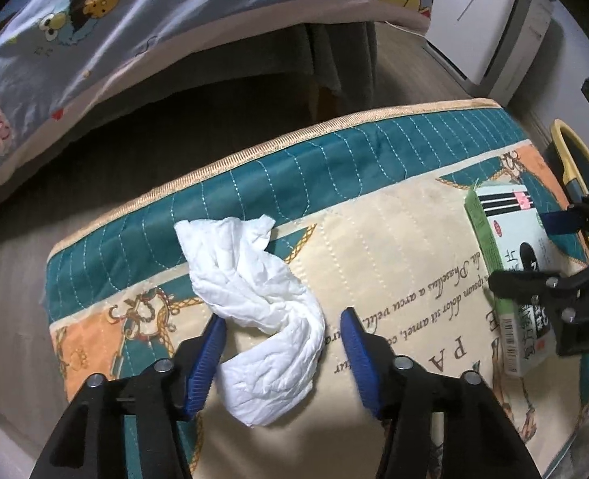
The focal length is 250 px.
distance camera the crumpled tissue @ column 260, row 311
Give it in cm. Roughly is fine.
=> 11 centimetres
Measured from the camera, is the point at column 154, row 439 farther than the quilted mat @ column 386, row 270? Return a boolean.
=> false
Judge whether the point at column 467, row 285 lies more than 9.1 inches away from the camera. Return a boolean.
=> false
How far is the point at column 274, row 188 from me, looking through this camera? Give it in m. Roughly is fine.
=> 0.14 metres
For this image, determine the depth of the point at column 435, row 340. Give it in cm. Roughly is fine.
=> 12 centimetres
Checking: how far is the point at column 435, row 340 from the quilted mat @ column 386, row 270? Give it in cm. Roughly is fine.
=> 5 centimetres
